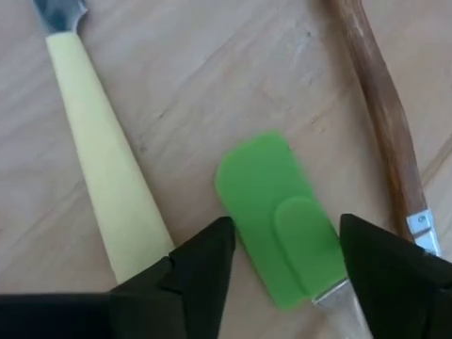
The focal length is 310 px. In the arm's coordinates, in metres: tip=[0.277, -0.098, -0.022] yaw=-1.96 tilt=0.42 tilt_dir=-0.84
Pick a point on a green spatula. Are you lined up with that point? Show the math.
Green spatula: pixel (275, 227)
Where the gripper would land: (282, 226)
Error right in the picture ≈ -0.005 m
Error up in the picture ≈ 0.001 m
Picture right, in the arm's axes = (cos(yaw), sin(yaw)) = (cos(-1.96), sin(-1.96)) = (-0.379, -0.925)
Picture up, in the arm's axes = (-sin(yaw), cos(yaw)) = (0.925, -0.379)
Move = error right · picture right + error up · picture up = -0.005 · (-0.379, -0.925) + 0.001 · (0.925, -0.379) = (0.003, 0.004) m
New position = tip + move = (0.277, -0.098) + (0.003, 0.004) = (0.280, -0.094) m
Distance to move = √(0.003² + 0.004²) = 0.005 m
Lined up (within 0.02 m)? 0.005 < 0.02, so yes
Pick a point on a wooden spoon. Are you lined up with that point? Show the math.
Wooden spoon: pixel (379, 122)
Where the gripper would land: (282, 226)
Error right in the picture ≈ 0.031 m
Error up in the picture ≈ 0.037 m
Picture right, in the arm's axes = (cos(yaw), sin(yaw)) = (cos(-1.96), sin(-1.96)) = (-0.379, -0.925)
Picture up, in the arm's axes = (-sin(yaw), cos(yaw)) = (0.925, -0.379)
Move = error right · picture right + error up · picture up = 0.031 · (-0.379, -0.925) + 0.037 · (0.925, -0.379) = (0.022, -0.043) m
New position = tip + move = (0.277, -0.098) + (0.022, -0.043) = (0.299, -0.141) m
Distance to move = √(0.022² + (-0.043)²) = 0.048 m
Lined up (within 0.02 m)? 0.048 ≥ 0.02, so no
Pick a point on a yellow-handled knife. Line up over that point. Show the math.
Yellow-handled knife: pixel (105, 179)
Where the gripper would land: (282, 226)
Error right in the picture ≈ -0.056 m
Error up in the picture ≈ 0.018 m
Picture right, in the arm's axes = (cos(yaw), sin(yaw)) = (cos(-1.96), sin(-1.96)) = (-0.379, -0.925)
Picture up, in the arm's axes = (-sin(yaw), cos(yaw)) = (0.925, -0.379)
Move = error right · picture right + error up · picture up = -0.056 · (-0.379, -0.925) + 0.018 · (0.925, -0.379) = (0.038, 0.045) m
New position = tip + move = (0.277, -0.098) + (0.038, 0.045) = (0.315, -0.053) m
Distance to move = √(0.038² + 0.045²) = 0.059 m
Lined up already (within 0.02 m)? 0.059 ≥ 0.02, so no
